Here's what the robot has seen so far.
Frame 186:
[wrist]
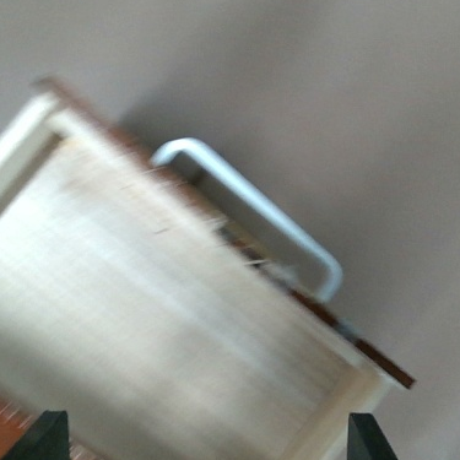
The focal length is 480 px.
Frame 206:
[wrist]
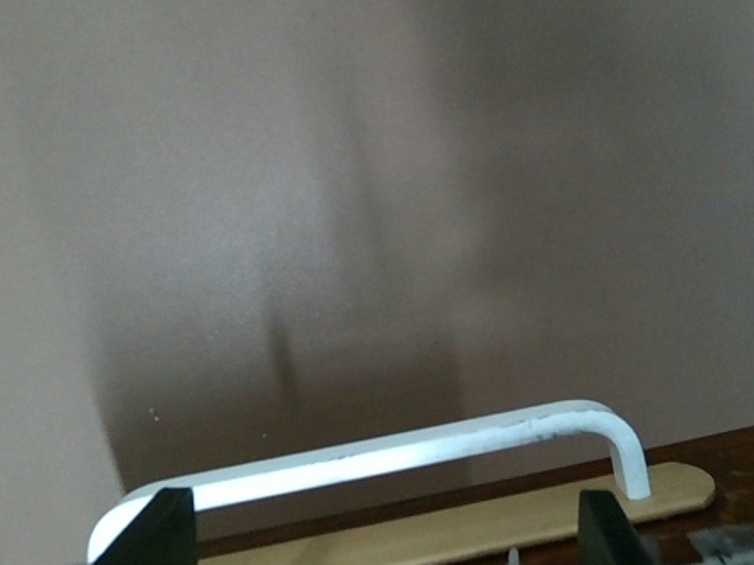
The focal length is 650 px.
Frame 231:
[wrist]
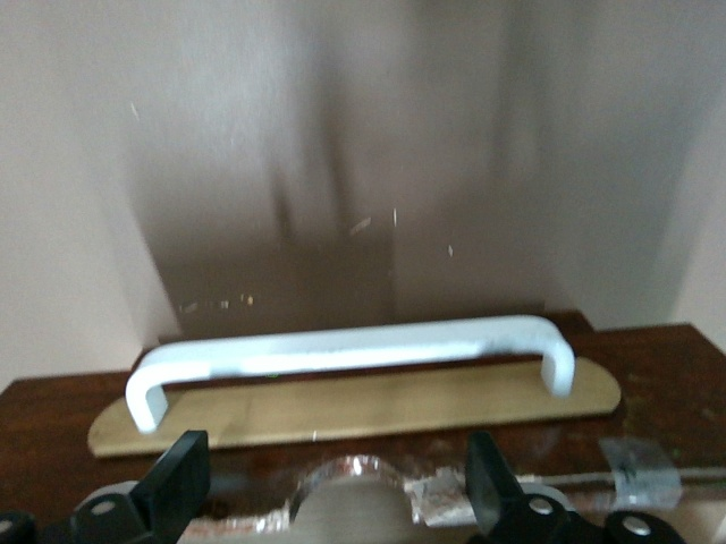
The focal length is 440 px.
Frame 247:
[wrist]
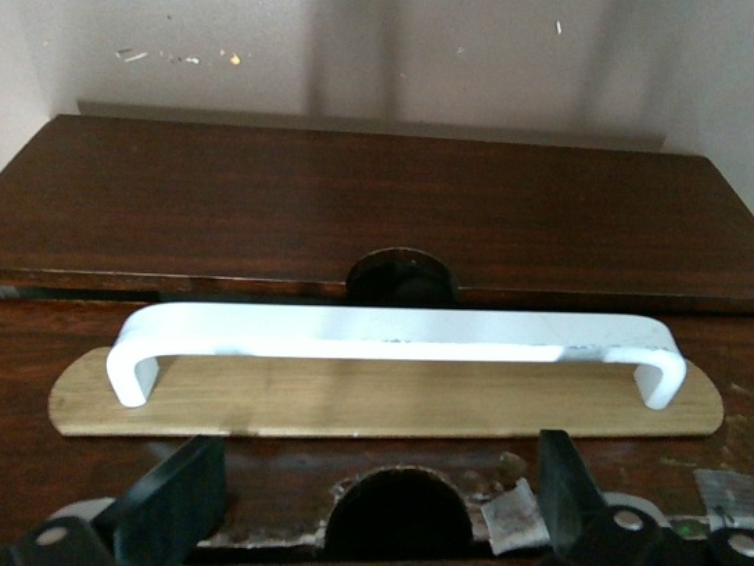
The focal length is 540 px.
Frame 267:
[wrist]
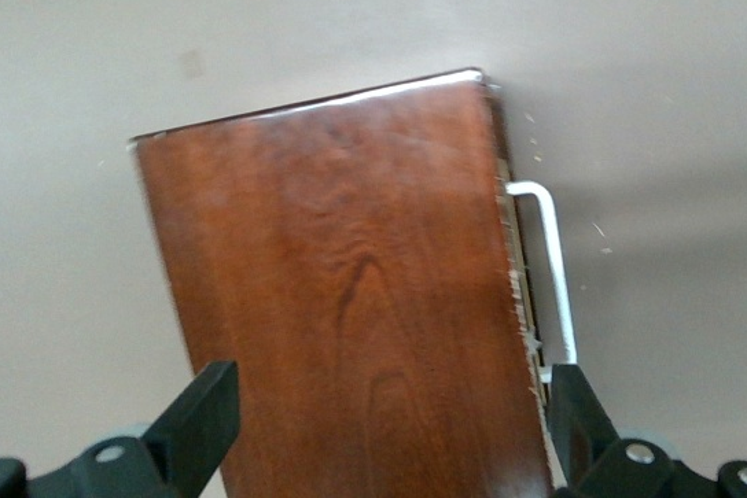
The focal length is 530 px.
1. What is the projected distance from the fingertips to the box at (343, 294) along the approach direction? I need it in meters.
0.214 m
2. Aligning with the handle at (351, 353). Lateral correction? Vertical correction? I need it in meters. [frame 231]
right: 0.003 m / up: 0.026 m
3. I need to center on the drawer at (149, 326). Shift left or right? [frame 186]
left
